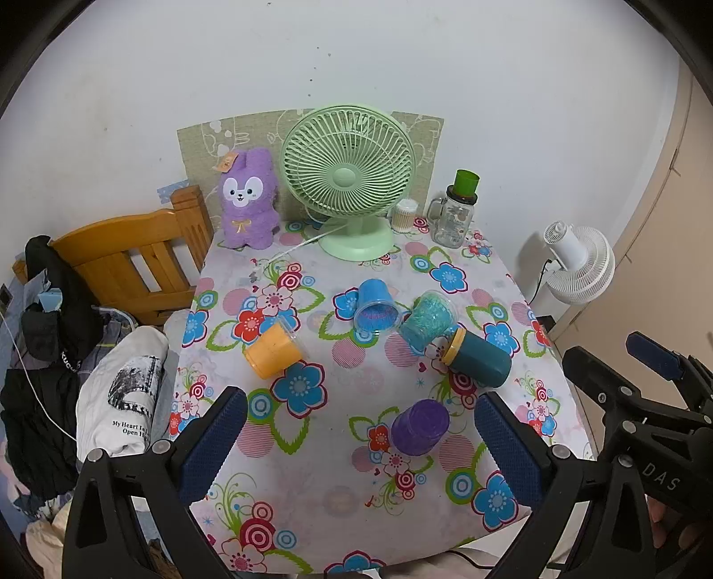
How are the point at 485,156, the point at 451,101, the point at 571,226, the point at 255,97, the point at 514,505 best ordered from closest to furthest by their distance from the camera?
1. the point at 514,505
2. the point at 255,97
3. the point at 451,101
4. the point at 485,156
5. the point at 571,226

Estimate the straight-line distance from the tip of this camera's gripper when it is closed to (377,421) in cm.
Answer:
27.3

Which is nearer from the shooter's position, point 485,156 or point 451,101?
point 451,101

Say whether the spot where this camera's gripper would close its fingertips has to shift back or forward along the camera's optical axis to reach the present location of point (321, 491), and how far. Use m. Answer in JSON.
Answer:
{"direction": "forward", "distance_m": 0.173}

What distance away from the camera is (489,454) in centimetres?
33.9

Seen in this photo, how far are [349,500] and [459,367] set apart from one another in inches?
10.10

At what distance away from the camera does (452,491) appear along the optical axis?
30.6 centimetres

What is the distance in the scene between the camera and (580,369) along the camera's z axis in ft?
0.345

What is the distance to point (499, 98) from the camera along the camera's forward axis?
444 millimetres

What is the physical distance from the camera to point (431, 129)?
0.517 metres

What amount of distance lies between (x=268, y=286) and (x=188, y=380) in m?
0.237

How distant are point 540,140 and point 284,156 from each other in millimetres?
688

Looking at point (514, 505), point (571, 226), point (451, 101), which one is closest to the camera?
point (514, 505)

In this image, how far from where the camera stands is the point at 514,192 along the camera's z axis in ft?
2.214

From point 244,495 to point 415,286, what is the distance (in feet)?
1.566

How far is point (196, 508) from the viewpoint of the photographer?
0.841 feet

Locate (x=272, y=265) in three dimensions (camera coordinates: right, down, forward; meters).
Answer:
(-0.182, -0.095, 0.554)

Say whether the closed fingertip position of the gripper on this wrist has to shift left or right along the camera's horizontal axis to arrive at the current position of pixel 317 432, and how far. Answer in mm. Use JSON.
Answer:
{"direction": "left", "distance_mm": 57}

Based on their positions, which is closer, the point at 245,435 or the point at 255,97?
the point at 245,435

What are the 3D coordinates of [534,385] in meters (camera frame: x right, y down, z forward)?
(0.320, 0.137, 0.412)

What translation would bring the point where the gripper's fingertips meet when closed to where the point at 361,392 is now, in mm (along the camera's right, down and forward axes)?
(4, 88, 268)

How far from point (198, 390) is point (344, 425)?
0.239 m

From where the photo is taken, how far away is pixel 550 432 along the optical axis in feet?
1.167

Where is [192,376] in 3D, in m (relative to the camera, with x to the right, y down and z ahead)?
(-0.276, 0.109, 0.385)

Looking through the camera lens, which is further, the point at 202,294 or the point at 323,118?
the point at 202,294

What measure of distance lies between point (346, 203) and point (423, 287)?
228 mm

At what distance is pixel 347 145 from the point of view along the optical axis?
0.340 metres
